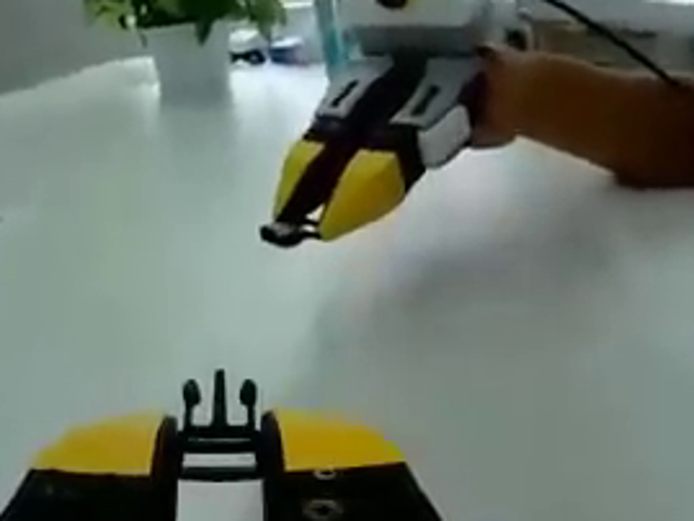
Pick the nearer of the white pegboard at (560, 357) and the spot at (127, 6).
not in frame
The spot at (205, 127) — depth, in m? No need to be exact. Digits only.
0.67
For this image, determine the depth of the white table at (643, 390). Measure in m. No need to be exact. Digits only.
0.21
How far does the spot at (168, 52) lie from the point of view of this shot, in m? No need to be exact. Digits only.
0.84
